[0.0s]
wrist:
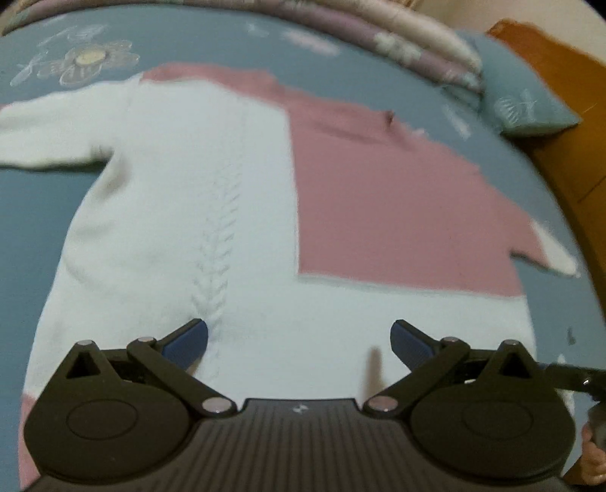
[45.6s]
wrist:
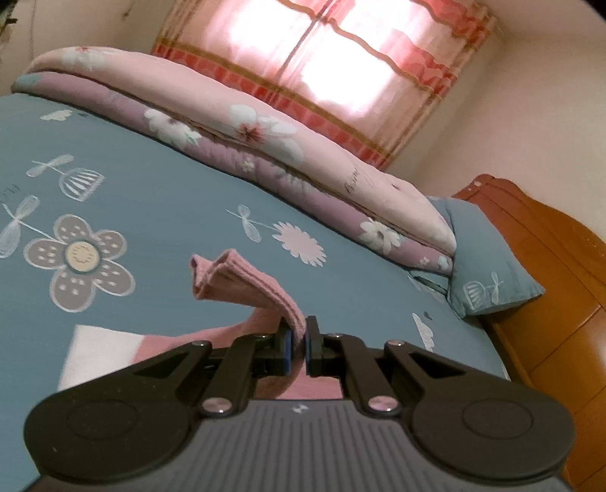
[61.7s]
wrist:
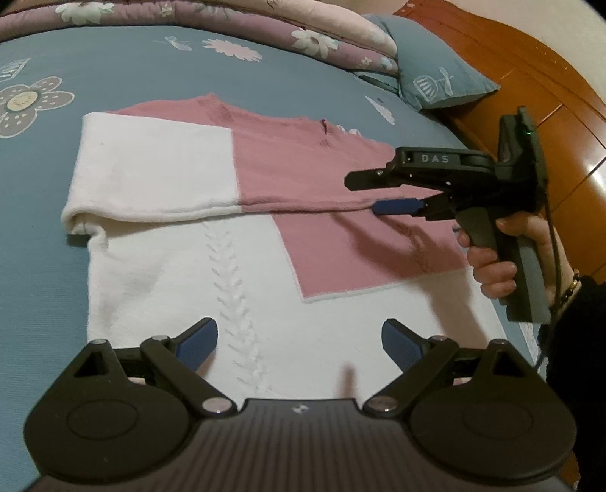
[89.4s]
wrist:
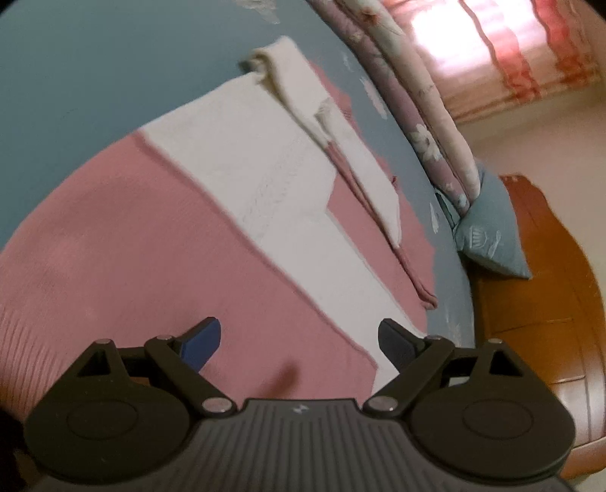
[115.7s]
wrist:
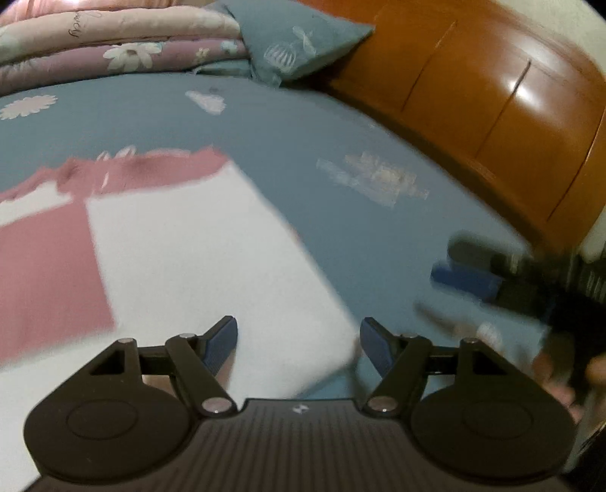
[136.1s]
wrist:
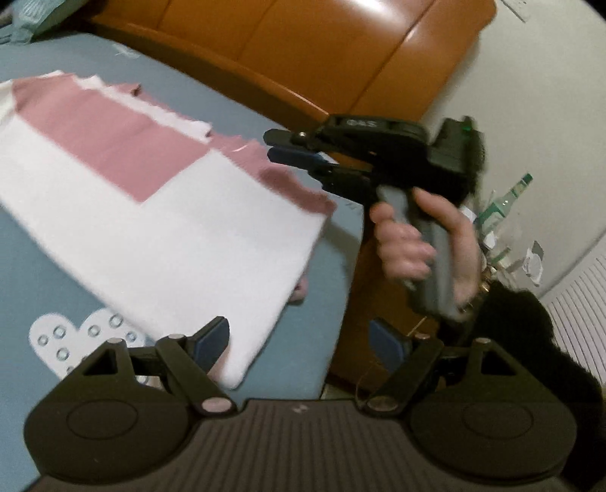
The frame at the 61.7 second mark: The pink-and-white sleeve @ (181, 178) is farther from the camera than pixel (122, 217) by 52 mm.
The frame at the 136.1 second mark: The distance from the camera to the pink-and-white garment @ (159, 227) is 190 mm.
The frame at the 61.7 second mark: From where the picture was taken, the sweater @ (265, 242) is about 225 mm away.
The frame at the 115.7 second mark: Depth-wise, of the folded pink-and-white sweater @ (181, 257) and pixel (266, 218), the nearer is the folded pink-and-white sweater @ (181, 257).
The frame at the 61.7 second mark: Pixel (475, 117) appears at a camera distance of 854 mm.
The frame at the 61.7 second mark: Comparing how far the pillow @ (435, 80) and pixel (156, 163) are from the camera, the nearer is pixel (156, 163).
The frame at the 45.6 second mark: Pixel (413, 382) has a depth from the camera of 71 mm.
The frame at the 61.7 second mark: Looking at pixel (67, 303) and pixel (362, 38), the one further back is pixel (362, 38).
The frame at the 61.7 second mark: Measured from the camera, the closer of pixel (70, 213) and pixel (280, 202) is pixel (70, 213).
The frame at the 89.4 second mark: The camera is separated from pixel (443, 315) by 575 mm.
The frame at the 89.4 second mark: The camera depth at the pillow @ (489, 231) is 969 mm.
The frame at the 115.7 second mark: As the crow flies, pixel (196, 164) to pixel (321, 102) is 613 mm.
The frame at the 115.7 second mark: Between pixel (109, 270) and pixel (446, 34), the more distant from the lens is pixel (446, 34).
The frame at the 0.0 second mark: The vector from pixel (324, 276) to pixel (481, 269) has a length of 191 mm.
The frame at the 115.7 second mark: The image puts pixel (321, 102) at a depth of 731 mm.
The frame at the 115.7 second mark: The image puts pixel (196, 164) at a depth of 257 mm.
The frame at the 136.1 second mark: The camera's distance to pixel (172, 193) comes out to 212 mm.
